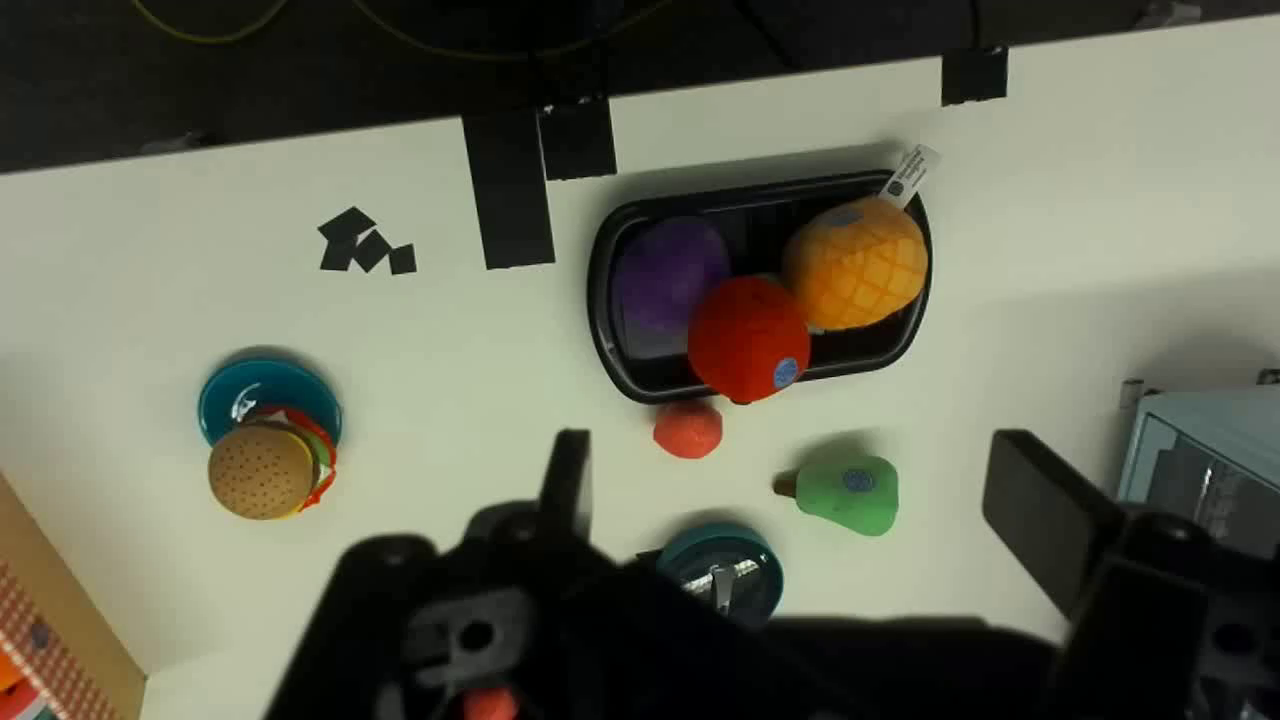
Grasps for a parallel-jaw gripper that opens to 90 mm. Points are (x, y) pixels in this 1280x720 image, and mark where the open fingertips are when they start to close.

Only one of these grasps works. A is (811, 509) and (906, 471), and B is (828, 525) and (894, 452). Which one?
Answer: B

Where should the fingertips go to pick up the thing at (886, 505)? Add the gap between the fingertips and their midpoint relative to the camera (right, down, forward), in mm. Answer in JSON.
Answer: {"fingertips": [[836, 528], [869, 445]], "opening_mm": 81, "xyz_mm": [175, 105, 608]}

